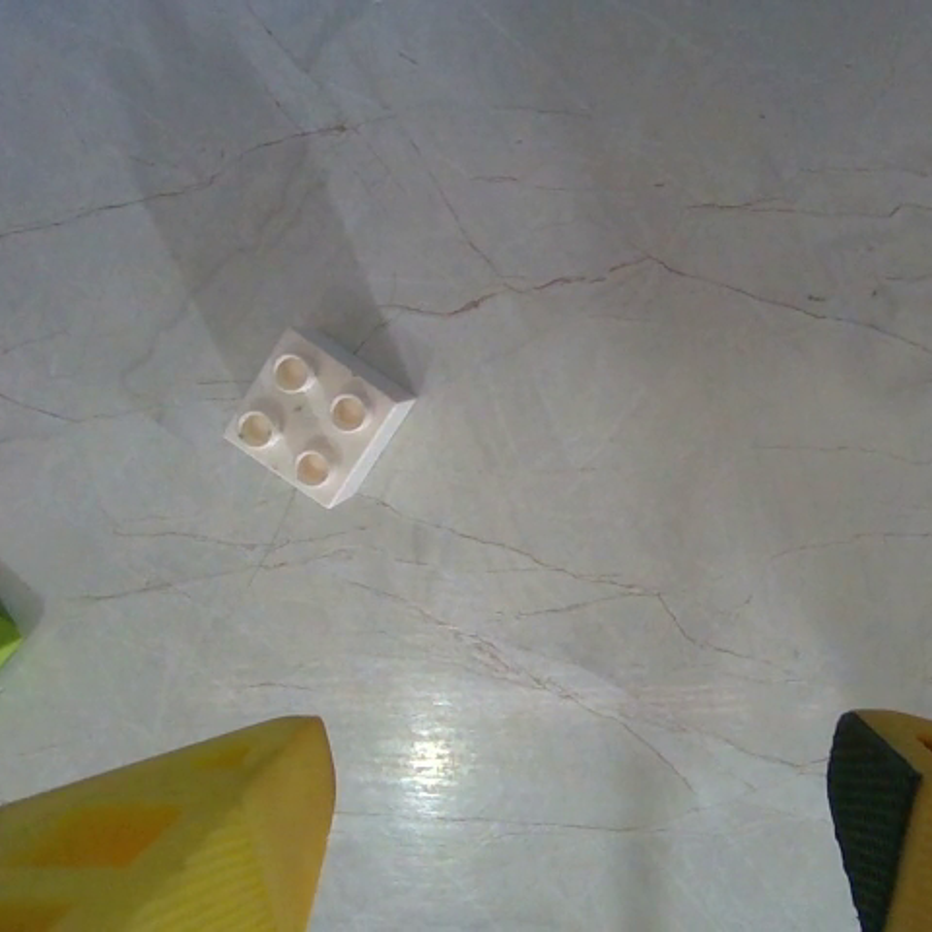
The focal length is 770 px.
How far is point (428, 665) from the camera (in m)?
0.209
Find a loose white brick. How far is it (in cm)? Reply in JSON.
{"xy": [319, 416], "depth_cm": 18.0}
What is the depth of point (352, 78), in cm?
18.6
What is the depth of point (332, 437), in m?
0.180
